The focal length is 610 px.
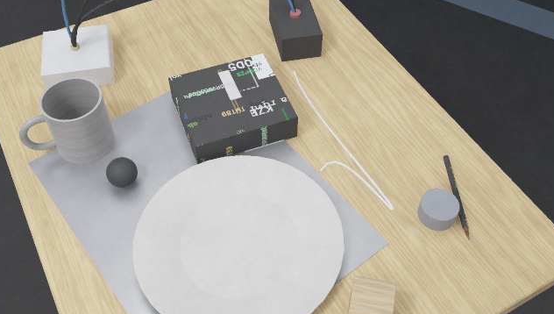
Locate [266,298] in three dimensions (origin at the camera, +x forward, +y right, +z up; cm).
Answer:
(71.3, -1.3, -16.3)

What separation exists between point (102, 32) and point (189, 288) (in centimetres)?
44.6

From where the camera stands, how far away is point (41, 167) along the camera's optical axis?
2.740 feet

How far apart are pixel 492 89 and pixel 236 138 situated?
4.763 feet

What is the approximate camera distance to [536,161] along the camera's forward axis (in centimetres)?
184.7

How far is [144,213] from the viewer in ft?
2.53

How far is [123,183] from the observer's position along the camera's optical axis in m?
0.79

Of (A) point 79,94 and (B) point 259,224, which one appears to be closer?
(B) point 259,224

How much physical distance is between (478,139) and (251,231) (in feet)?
4.33

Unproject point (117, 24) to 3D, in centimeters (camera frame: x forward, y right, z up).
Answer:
(102.0, -26.4, 22.1)

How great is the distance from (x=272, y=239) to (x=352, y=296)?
137 millimetres

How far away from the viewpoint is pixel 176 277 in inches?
28.65

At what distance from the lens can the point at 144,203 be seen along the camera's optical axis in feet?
2.62

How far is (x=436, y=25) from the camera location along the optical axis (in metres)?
2.23

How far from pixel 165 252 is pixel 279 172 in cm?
18.0

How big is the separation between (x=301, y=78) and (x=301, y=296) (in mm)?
368

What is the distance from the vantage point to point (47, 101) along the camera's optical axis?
80.9 centimetres

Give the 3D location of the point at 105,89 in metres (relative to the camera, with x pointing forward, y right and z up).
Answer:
(0.928, -0.258, 0.102)

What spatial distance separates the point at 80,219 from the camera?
2.577 feet
